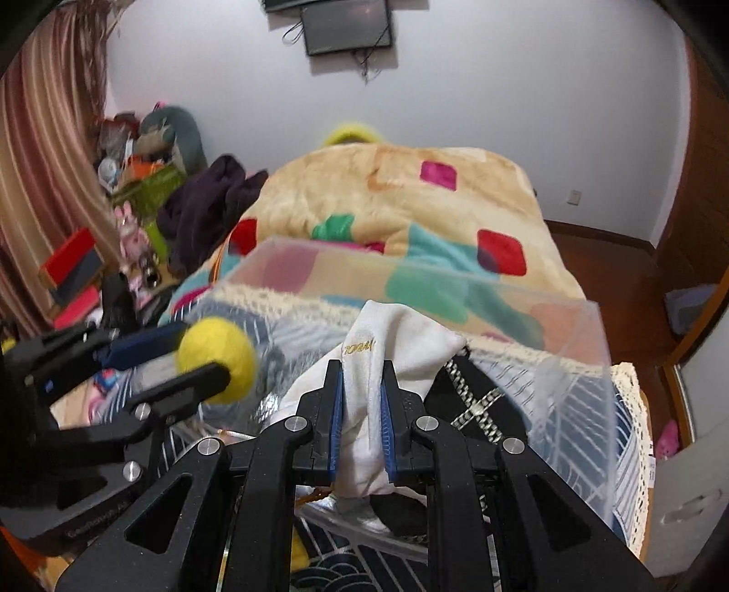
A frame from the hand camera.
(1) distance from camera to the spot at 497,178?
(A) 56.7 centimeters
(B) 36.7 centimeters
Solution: A
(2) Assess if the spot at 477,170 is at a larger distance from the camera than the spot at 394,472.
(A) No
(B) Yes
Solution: B
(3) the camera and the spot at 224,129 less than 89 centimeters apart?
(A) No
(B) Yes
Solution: A
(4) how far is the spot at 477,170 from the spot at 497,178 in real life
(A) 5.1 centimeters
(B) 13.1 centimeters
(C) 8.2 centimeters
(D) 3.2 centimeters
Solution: A
